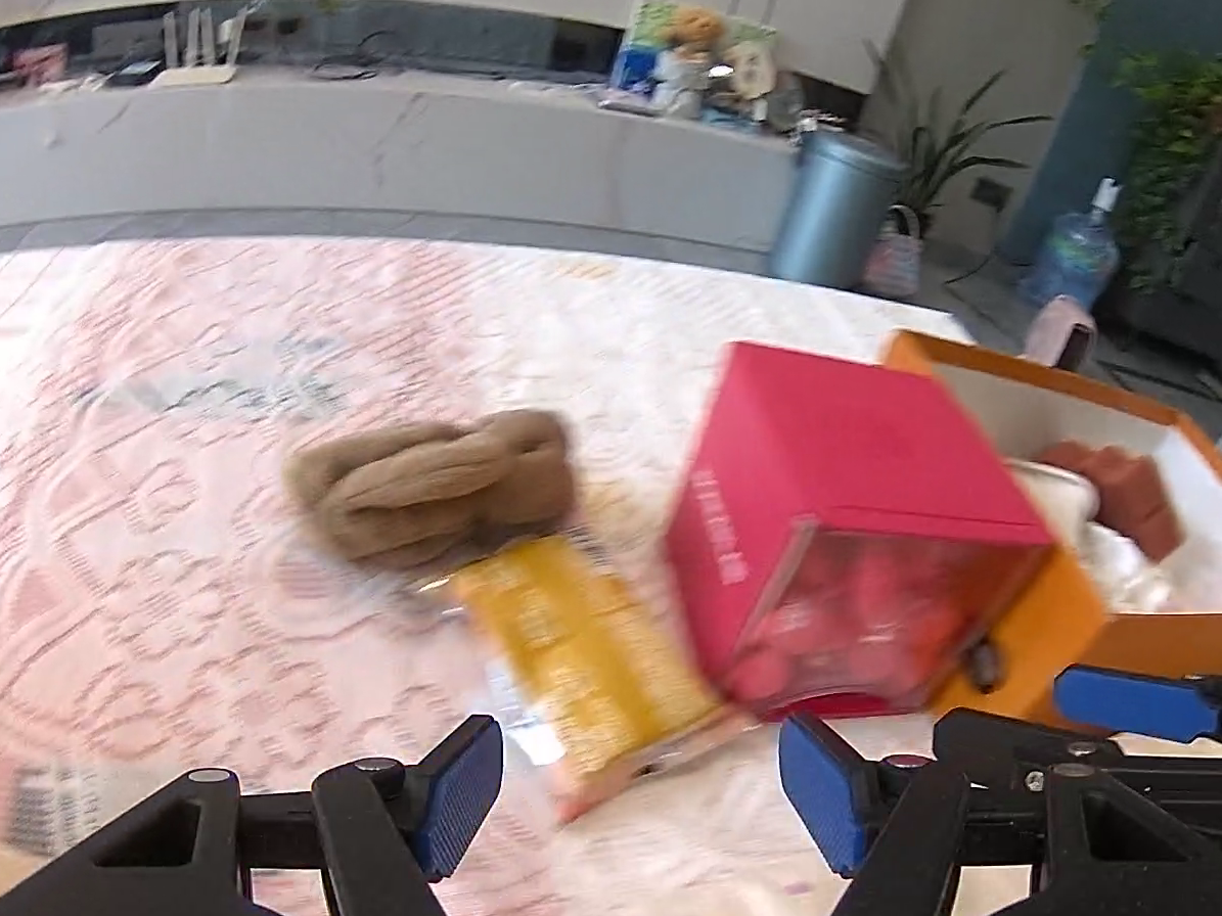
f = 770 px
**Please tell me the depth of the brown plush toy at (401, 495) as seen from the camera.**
The range from the camera to the brown plush toy at (401, 495) is 282 mm.

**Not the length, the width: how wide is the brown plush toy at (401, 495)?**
The real-world width of the brown plush toy at (401, 495) is close to 54 mm.

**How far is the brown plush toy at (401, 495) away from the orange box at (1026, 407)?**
Measured in 3D, the distance from the brown plush toy at (401, 495) to the orange box at (1026, 407) is 379 mm.

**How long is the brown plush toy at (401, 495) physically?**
The object referred to as the brown plush toy at (401, 495) is roughly 112 mm long.

